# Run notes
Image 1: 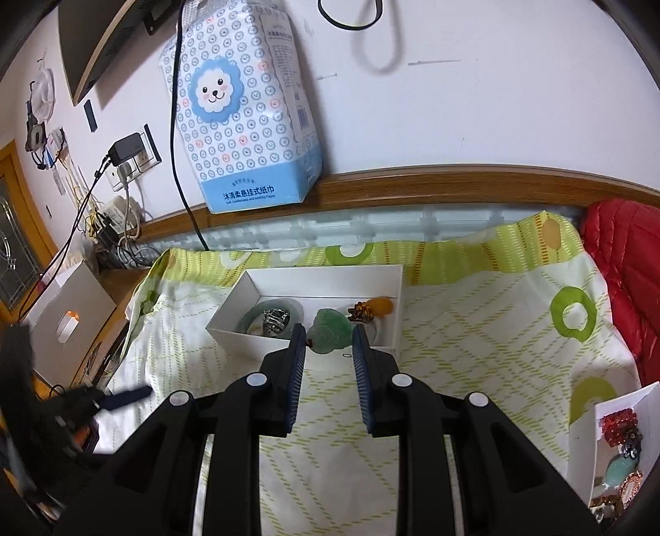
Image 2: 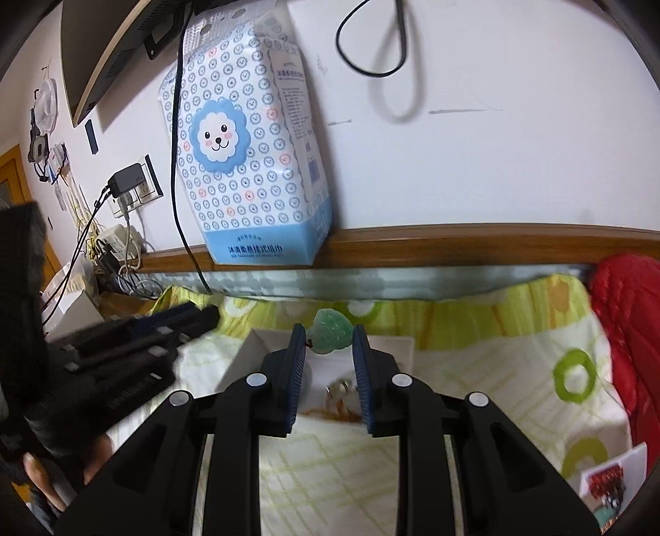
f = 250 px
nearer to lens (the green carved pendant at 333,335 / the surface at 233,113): the green carved pendant at 333,335
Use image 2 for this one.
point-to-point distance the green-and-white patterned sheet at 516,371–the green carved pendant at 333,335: 20.9 cm
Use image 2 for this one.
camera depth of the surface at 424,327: 27.2 cm
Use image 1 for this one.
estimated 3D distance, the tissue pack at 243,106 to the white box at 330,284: 21.4 cm
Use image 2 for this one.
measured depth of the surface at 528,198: 21.7 cm
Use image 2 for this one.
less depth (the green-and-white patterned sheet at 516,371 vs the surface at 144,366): the surface at 144,366
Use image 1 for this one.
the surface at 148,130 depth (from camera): 34.2 cm
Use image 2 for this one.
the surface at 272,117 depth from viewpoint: 18.5 cm
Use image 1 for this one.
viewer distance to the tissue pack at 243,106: 21.3 cm
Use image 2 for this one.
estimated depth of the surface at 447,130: 21.6 cm
